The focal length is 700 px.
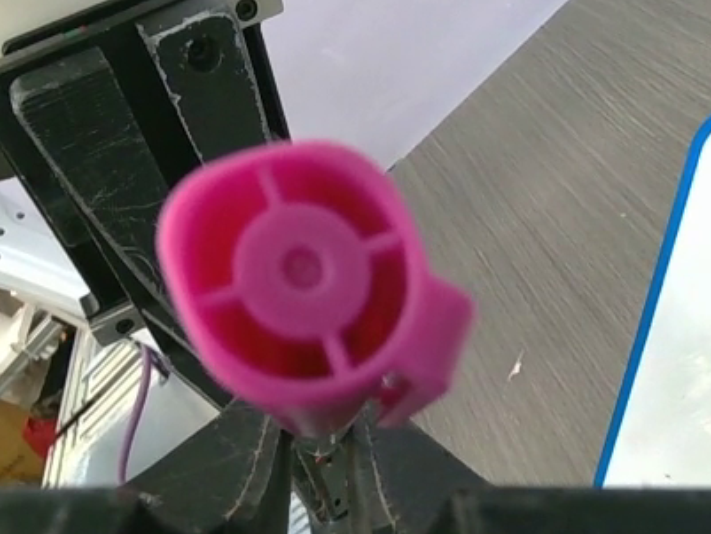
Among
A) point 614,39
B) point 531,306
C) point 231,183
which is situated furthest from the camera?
point 614,39

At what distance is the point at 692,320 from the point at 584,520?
0.277 meters

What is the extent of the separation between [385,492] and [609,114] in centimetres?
51.4

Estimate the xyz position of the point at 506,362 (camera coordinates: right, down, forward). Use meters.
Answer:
(0.102, 0.065, 0.474)

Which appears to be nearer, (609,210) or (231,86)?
(231,86)

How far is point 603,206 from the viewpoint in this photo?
1.596 ft

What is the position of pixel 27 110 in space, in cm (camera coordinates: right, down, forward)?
(-7.0, -3.3, 14.6)

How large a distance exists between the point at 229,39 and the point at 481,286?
0.399 m

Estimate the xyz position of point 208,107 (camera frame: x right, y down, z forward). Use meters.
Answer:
(-0.034, -0.037, 0.162)

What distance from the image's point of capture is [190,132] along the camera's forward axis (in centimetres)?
16.2

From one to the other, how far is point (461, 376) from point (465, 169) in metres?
0.211

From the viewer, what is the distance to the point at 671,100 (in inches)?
19.47

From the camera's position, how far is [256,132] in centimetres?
17.0

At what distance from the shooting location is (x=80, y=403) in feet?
2.999

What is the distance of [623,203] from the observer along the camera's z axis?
18.72 inches

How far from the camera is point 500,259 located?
0.532 metres

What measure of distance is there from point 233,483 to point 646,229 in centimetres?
42.5

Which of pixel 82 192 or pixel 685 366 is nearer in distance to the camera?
pixel 82 192

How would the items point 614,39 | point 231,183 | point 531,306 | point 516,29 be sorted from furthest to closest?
point 516,29
point 614,39
point 531,306
point 231,183

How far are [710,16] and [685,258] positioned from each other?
313mm

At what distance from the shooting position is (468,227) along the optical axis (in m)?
0.579

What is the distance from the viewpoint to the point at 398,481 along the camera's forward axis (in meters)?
0.080

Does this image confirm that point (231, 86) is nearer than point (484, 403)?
Yes
